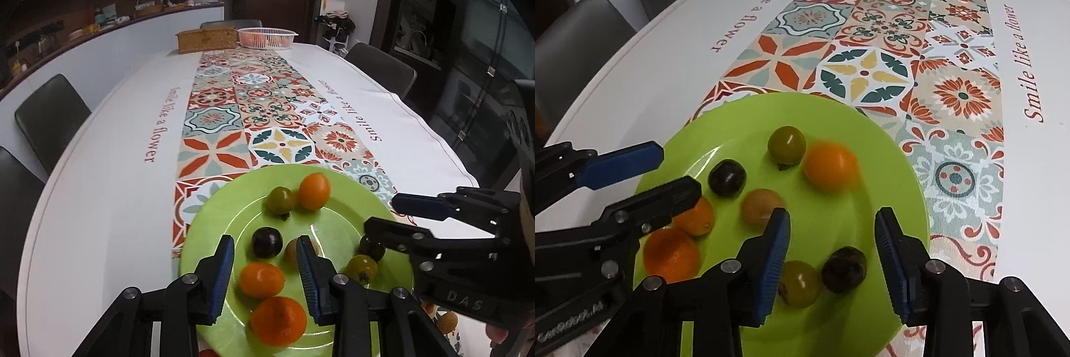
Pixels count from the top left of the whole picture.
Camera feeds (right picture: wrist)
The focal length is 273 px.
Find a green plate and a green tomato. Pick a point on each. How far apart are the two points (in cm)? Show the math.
Green plate: pixel (900, 174), depth ≈ 17.5 cm
Green tomato: pixel (787, 145), depth ≈ 18.7 cm
Gap across the image ≈ 7.8 cm
Depth gap = 18.7 − 17.5 = 1.2 cm
Straight-line distance = √(gap across the image² + depth gap²) = √(7.8² + 1.2²) = 7.9 cm
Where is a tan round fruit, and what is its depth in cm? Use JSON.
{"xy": [762, 207], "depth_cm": 16.5}
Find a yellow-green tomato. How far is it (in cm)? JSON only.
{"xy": [800, 283], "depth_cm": 13.2}
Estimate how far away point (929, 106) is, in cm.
23.3
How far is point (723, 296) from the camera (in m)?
0.063
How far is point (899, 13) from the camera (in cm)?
32.9
